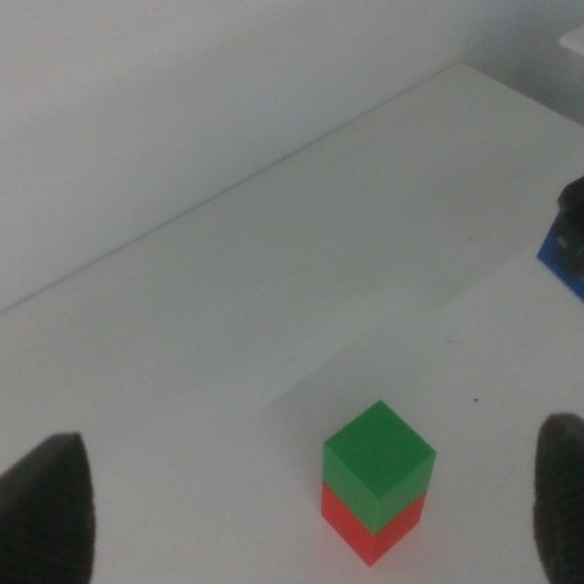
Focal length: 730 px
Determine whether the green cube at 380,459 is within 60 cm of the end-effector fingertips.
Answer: Yes.
